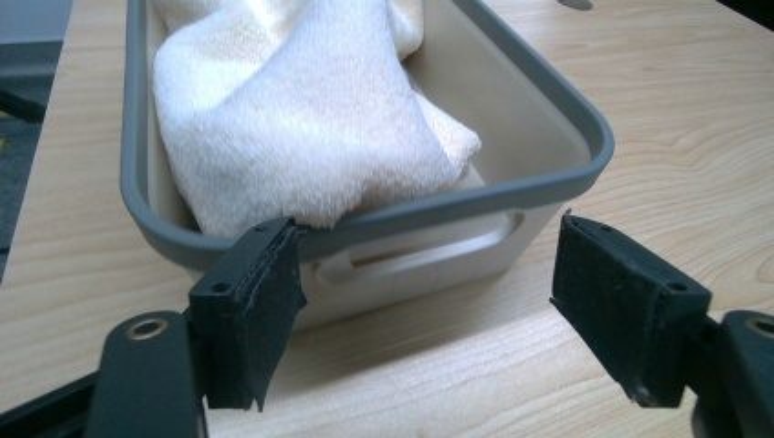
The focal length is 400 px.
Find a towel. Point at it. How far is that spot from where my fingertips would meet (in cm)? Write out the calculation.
Where the fingertips would meet: pixel (420, 245), depth: about 11.4 cm
Towel: pixel (305, 137), depth: about 12.3 cm
Ahead = object depth - fingertip depth = 12.3 - 11.4 = 0.9 cm
Right of the fingertips: about -3.5 cm
Down from the fingertips: about -3.3 cm
Total distance = sqrt(ahead^2 + right^2 + down^2) = sqrt(0.9^2 + (-3.5)^2 + (-3.3)^2) = 4.9 cm
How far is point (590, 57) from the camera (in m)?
0.41
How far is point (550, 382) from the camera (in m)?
0.19
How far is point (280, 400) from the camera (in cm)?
17.3
